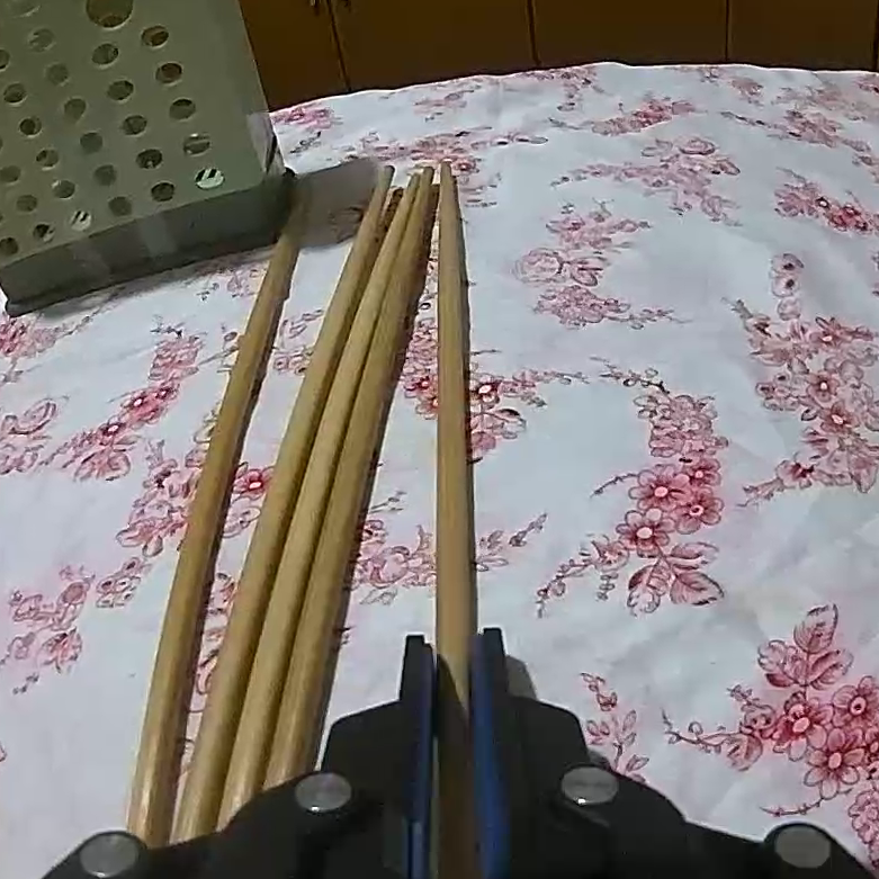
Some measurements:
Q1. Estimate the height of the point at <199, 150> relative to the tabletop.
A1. approx. 1.7 inches

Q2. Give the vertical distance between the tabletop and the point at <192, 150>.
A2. approx. 1.7 inches

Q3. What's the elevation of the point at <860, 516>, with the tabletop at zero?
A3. approx. 0.0 inches

